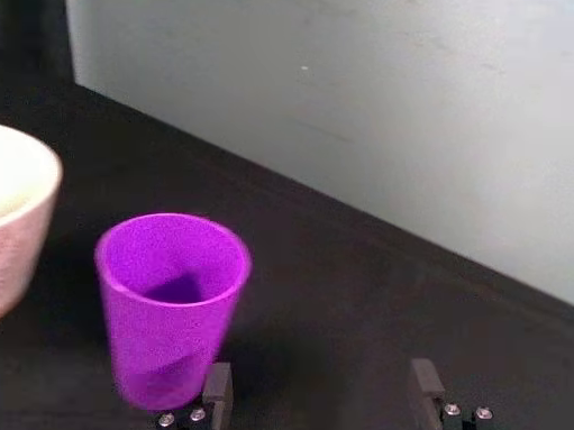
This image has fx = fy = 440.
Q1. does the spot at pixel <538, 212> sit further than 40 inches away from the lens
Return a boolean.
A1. false

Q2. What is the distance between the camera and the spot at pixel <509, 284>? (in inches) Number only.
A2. 15

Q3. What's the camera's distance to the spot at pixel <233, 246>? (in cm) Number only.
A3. 21

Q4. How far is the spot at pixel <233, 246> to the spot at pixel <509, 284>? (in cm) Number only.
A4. 29

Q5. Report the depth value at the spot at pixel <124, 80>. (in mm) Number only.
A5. 906

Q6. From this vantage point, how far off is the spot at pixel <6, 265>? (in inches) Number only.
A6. 8

